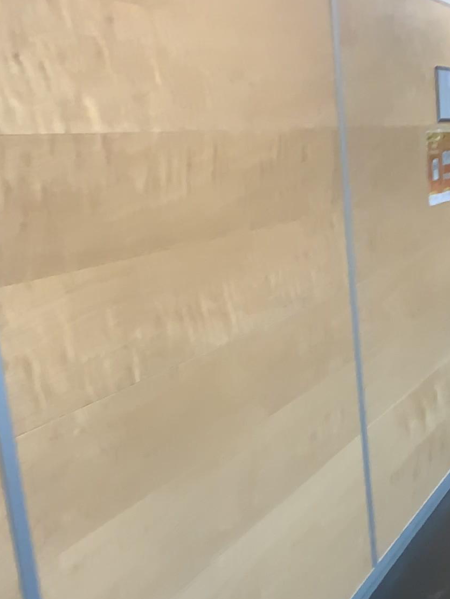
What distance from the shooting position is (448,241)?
3.96 m

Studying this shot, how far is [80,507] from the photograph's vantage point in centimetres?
159

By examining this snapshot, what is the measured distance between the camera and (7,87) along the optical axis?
146 centimetres

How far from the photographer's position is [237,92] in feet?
7.17

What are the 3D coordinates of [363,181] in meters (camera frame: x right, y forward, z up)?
(0.47, 2.96, 0.40)

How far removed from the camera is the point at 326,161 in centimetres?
267

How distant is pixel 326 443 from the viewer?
2629 millimetres

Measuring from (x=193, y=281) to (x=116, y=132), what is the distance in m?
0.41

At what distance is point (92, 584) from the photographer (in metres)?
1.61

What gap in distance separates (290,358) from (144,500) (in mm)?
770

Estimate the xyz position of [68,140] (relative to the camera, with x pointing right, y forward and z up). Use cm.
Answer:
(-29, 160, 29)

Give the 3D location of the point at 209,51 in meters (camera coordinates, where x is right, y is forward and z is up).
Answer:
(-0.04, 2.07, 0.58)

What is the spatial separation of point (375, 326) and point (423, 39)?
1.32 m

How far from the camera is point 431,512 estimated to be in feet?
11.7

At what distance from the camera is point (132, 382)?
176 cm
